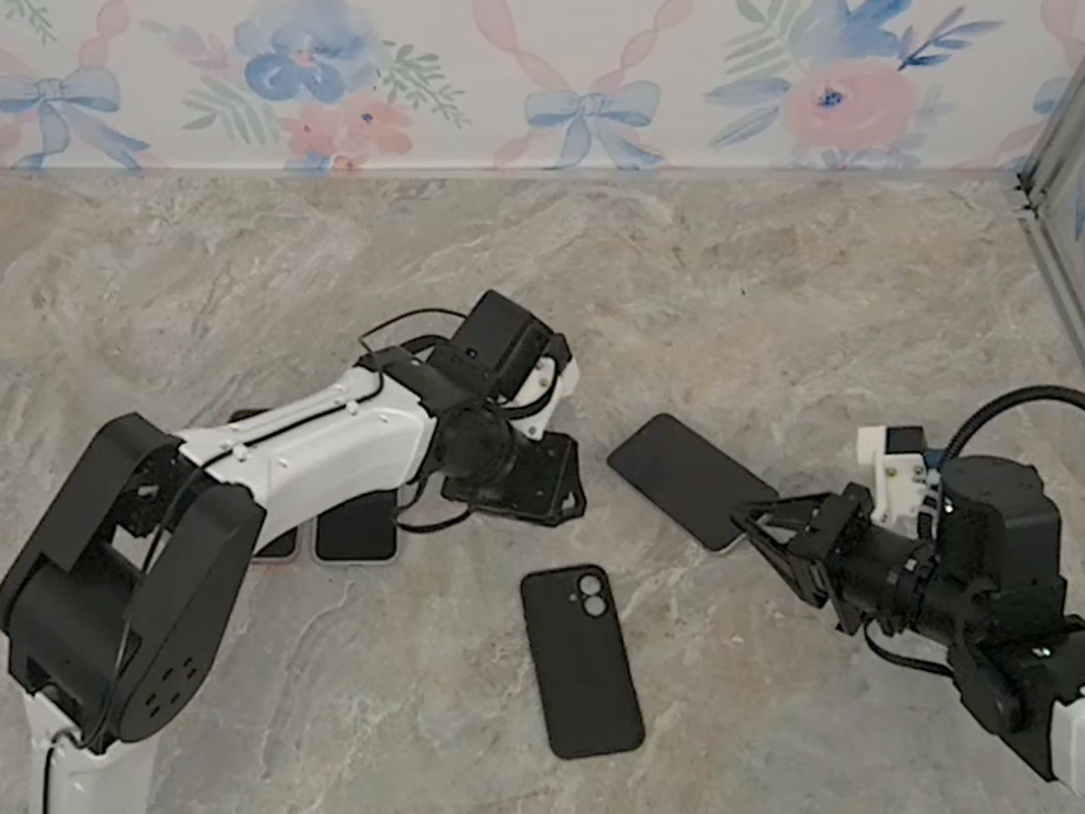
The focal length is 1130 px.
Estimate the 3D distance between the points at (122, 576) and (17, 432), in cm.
54.6
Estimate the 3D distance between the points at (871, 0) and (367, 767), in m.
0.842
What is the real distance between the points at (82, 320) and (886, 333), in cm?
79.1
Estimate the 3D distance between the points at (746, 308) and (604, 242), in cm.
16.1
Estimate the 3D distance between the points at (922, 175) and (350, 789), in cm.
88.8
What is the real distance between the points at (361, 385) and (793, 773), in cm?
47.4
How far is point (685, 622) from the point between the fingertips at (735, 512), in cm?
13.2
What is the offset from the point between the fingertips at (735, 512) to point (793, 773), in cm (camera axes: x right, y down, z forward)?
4.5, 19.8, 0.5
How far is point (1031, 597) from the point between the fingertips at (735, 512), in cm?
22.3
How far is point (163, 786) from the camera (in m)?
0.837
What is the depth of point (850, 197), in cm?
122.6
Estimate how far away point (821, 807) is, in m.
0.833
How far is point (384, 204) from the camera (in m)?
1.215
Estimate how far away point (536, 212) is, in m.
1.208
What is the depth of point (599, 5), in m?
1.103
